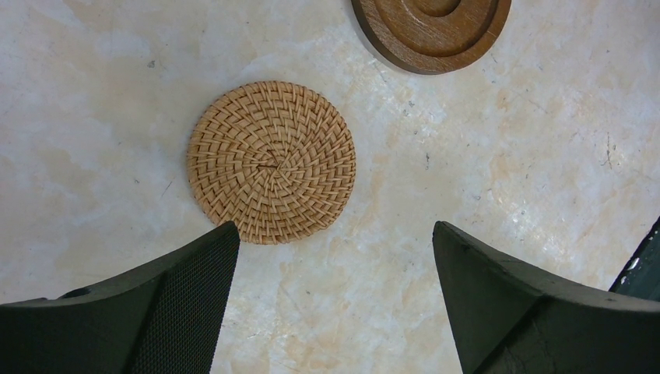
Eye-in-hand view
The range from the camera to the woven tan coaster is 7.8 in.
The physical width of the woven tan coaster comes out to 3.9 in.
